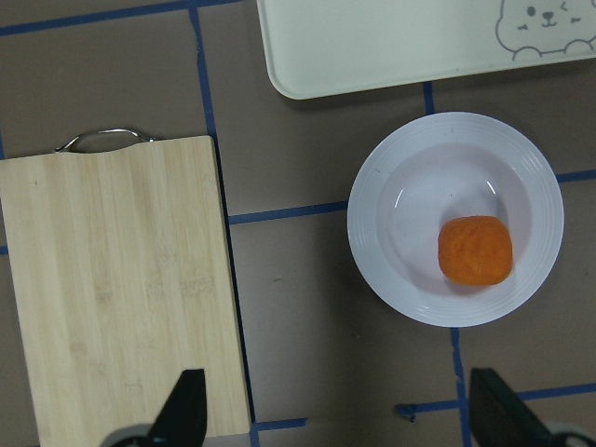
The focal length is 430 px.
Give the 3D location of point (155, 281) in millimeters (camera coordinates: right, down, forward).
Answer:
(-166, 65, 495)

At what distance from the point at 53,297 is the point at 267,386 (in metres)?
0.272

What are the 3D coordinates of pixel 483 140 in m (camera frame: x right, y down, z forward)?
(0.191, -0.089, 0.449)

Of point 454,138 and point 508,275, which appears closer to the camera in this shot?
point 508,275

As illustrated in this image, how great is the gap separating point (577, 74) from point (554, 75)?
2.4 centimetres

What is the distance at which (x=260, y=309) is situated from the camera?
48.9 cm

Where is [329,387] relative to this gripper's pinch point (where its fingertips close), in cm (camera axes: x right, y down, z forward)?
(2.0, 12.9, 33.4)

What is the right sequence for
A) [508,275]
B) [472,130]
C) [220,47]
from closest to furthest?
1. [508,275]
2. [472,130]
3. [220,47]

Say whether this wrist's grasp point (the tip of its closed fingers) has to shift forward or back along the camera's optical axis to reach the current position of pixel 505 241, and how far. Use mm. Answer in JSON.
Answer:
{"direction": "forward", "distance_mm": 256}

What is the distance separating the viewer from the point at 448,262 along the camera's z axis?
43.7 cm

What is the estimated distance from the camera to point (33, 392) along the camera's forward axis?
513 millimetres

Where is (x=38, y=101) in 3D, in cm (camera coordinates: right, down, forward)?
(-30.4, -14.4, 50.0)

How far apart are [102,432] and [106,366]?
80 mm

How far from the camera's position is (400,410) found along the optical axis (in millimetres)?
489

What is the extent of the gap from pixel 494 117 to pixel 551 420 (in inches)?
13.42

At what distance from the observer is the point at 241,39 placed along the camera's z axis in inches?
18.97

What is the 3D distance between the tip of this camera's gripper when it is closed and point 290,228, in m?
0.329

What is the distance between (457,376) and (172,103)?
1.460 ft

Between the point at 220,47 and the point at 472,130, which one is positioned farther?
the point at 220,47

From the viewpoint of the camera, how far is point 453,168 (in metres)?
0.460

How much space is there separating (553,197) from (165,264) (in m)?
0.430

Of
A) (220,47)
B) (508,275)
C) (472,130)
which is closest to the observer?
(508,275)

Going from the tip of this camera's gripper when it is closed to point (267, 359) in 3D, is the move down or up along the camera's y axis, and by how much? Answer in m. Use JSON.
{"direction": "down", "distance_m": 0.096}

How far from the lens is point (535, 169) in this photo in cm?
44.6

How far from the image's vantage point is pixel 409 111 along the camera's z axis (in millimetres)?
476

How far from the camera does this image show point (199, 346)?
1.623 feet

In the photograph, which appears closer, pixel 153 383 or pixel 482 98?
pixel 482 98
